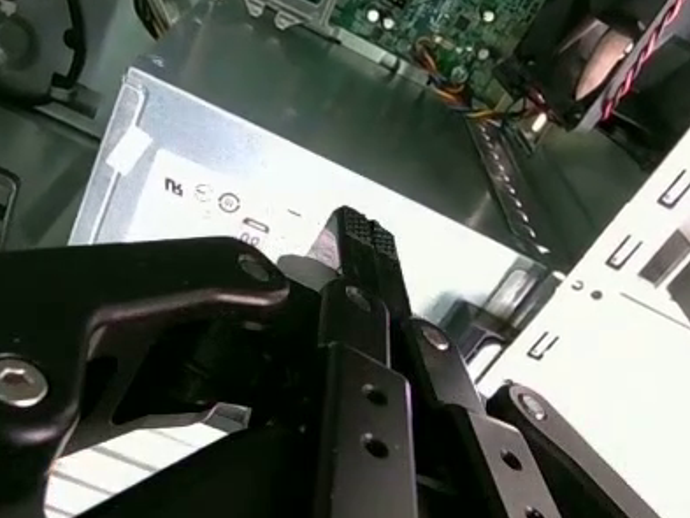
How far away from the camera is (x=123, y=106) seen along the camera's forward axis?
0.20m

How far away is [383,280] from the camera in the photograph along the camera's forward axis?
0.466 feet

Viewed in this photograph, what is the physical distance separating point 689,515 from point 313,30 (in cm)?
43.7

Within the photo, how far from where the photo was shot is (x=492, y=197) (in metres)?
0.25

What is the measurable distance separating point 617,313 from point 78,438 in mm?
385

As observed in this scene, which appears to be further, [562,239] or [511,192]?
[511,192]

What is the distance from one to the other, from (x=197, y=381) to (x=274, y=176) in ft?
0.36

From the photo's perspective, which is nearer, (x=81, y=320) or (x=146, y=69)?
(x=81, y=320)

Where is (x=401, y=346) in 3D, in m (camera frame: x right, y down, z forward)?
(0.010, 0.016, 0.125)

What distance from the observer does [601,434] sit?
0.47m

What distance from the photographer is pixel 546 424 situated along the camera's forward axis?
0.12 meters

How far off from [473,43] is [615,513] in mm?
264

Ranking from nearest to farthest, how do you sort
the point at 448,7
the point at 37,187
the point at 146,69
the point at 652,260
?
the point at 146,69, the point at 37,187, the point at 448,7, the point at 652,260

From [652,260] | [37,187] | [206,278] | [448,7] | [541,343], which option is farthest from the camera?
[652,260]

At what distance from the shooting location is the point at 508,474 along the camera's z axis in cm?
9.0

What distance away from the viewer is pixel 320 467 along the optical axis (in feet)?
0.25

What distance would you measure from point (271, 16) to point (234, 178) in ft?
0.39

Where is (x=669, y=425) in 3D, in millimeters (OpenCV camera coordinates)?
(217, 111, 464)

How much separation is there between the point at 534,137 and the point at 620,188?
0.10 metres

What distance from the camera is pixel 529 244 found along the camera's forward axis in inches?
9.08

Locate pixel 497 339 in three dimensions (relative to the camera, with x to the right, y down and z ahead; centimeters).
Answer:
(4.9, 2.6, 22.2)

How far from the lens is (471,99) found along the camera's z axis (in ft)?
1.10

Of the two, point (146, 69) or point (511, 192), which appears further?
point (511, 192)
